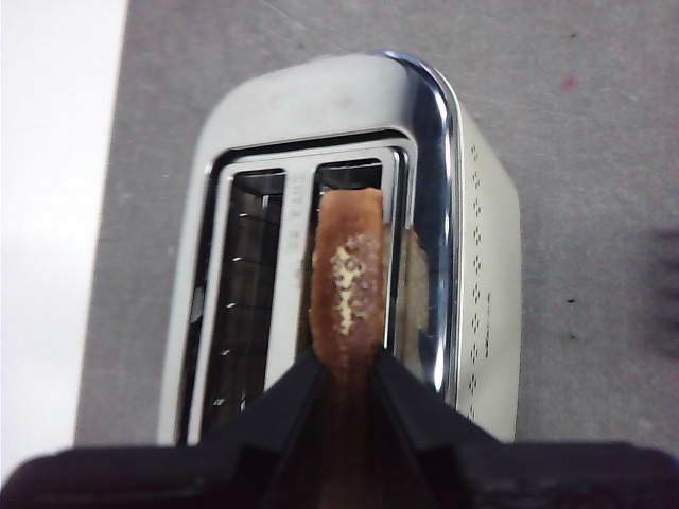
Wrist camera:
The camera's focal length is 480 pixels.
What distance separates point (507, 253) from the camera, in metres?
0.296 m
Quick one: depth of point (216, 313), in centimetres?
25.8 cm
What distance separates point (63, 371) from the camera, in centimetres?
56.3 cm
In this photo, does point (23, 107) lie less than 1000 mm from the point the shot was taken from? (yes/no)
Yes
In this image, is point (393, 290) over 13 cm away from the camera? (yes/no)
Yes
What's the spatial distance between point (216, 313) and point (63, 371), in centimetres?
41.5 cm
